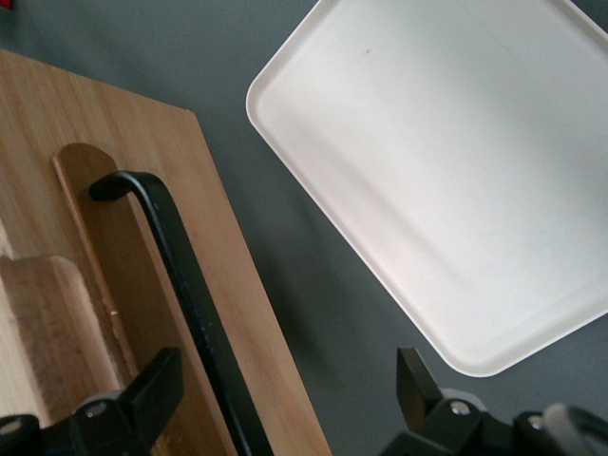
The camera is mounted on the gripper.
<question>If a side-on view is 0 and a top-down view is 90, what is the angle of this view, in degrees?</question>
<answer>66°</answer>
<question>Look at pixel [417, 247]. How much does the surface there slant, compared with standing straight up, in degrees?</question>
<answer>89°</answer>
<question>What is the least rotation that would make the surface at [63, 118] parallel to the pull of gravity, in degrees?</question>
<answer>2°</answer>
